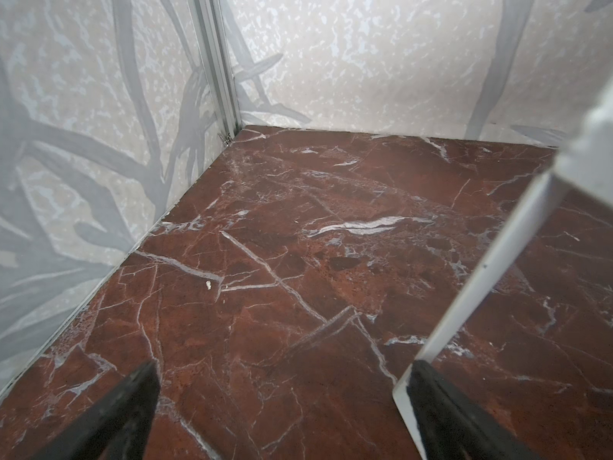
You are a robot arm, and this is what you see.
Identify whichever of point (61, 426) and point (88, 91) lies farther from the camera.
point (88, 91)
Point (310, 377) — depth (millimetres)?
173
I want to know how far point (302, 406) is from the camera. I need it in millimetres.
162
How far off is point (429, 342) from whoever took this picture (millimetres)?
115
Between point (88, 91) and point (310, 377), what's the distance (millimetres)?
325
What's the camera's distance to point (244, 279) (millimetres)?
225
